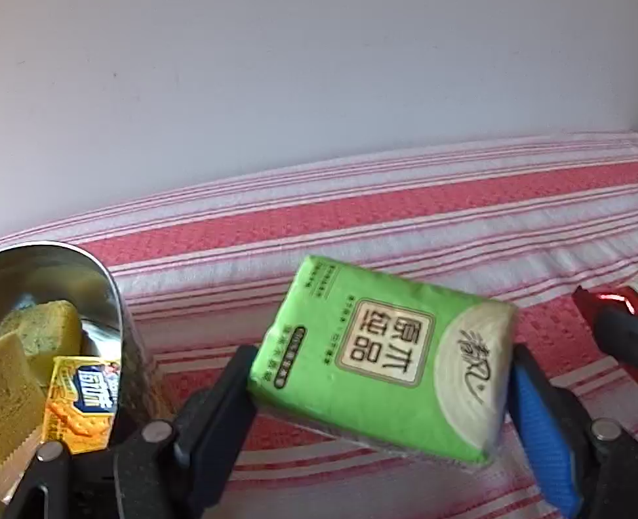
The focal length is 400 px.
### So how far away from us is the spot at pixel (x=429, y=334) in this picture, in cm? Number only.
9.9

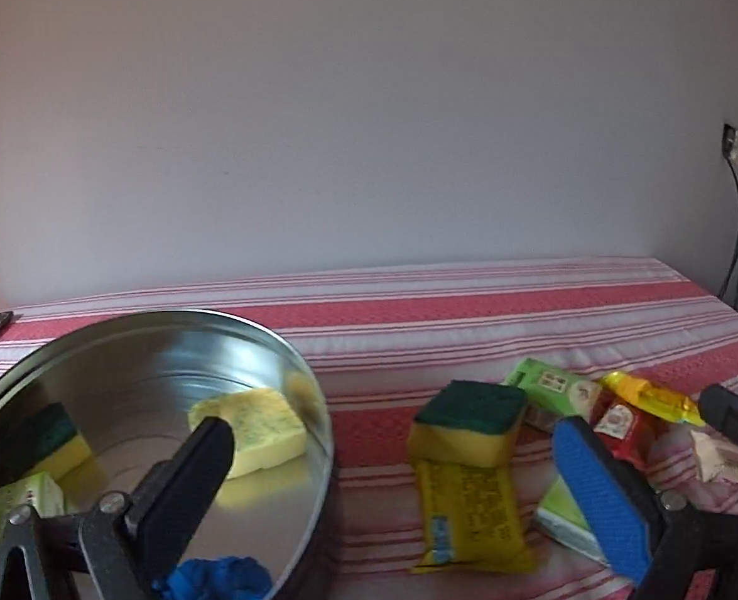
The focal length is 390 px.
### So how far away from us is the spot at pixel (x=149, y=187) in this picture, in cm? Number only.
40.9

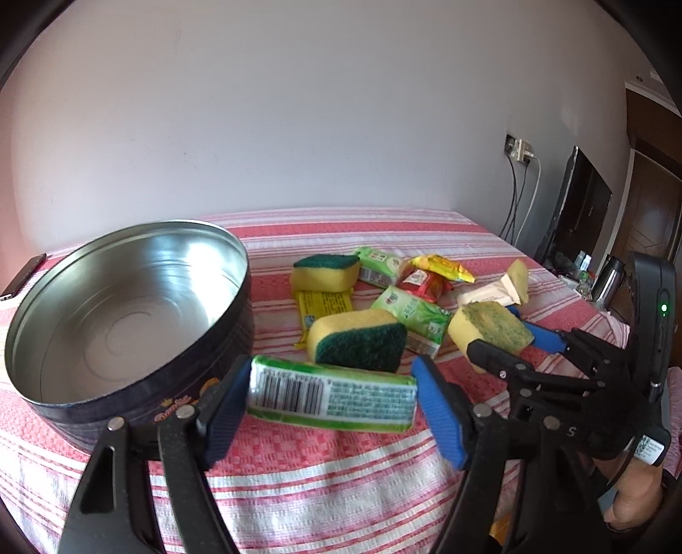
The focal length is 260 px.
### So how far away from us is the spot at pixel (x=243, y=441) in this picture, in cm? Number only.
13.9

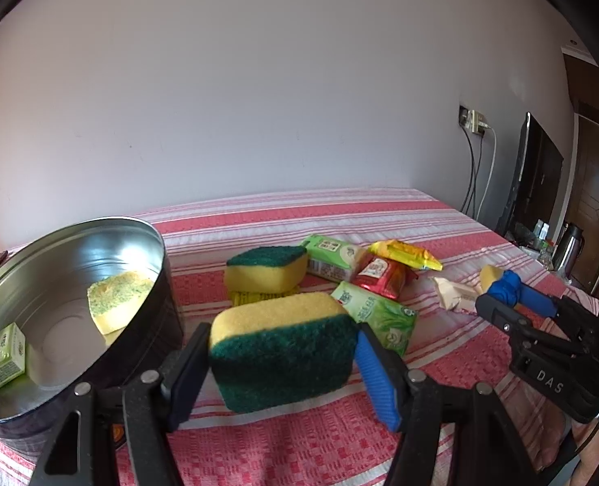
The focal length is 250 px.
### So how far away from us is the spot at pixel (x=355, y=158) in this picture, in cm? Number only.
54.4

